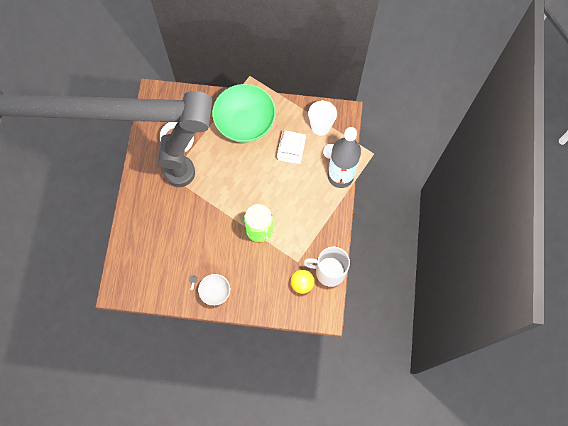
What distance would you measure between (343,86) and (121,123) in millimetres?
948

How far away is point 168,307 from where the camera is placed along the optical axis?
1.841 m

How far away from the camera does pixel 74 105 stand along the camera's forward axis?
61.95 inches

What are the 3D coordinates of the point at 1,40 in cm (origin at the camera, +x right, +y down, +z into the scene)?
(-121.4, -74.2, 290.9)

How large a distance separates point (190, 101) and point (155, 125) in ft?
1.648

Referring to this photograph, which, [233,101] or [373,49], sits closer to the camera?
[233,101]

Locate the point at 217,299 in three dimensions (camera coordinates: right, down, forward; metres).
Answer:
(-0.181, 0.235, 1.843)

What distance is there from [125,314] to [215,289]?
2.739 ft

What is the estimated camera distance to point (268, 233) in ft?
6.064

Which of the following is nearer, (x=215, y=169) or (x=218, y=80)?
(x=215, y=169)

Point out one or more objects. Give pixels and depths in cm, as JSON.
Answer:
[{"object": "bowl", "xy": [243, 113], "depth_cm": 201.0}, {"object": "box", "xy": [291, 147], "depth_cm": 194.8}]

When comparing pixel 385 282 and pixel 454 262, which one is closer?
pixel 454 262

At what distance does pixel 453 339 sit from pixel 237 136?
2.763 ft

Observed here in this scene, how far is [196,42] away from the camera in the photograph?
7.560 feet

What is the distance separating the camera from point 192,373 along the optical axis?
249.3cm

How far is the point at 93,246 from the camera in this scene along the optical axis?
2636mm

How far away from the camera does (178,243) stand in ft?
6.217

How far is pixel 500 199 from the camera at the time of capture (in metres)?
1.578
